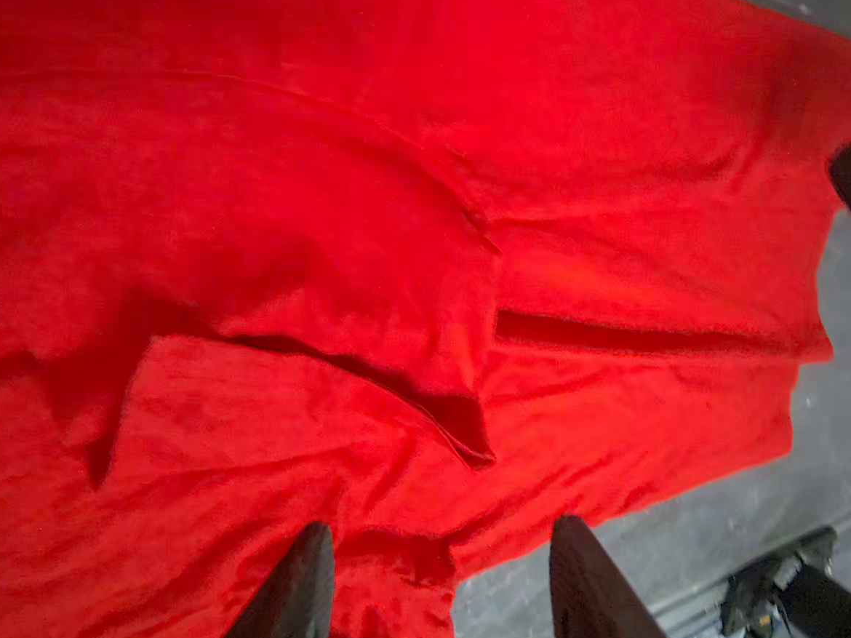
lateral correction for the red cloth at (262, 186) - Left
axial distance tip to the red cloth at (262, 186) - 121 mm
Image up/down needed from the tool axis for the red cloth at (262, 186) - Up
